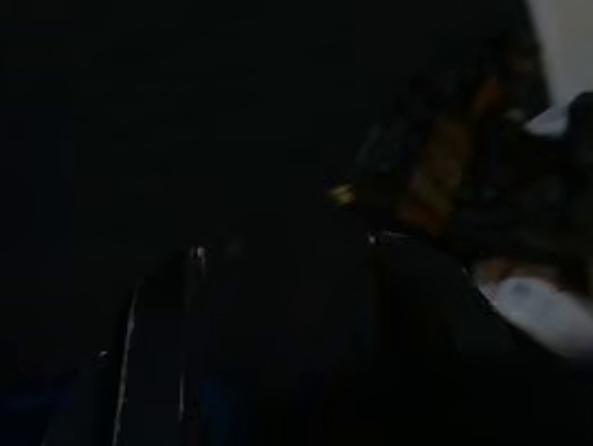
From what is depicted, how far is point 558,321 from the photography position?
837 mm

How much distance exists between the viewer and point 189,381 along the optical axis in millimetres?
84

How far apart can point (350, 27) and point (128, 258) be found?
0.34 metres

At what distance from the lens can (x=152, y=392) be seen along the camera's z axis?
8.2 cm

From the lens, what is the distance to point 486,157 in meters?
0.84

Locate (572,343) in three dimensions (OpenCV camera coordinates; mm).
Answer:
(243, 104, 832)

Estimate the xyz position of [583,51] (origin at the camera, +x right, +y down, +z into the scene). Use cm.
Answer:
(30.9, -18.6, 96.9)

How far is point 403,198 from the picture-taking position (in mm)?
830

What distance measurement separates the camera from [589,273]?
0.87m

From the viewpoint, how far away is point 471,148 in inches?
32.98

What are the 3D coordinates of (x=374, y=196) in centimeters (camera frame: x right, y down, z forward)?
(7.1, -2.6, 83.5)

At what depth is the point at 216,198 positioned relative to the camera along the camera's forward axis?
0.82 m

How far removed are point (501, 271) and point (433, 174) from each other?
0.11 meters

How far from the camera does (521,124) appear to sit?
2.815 feet
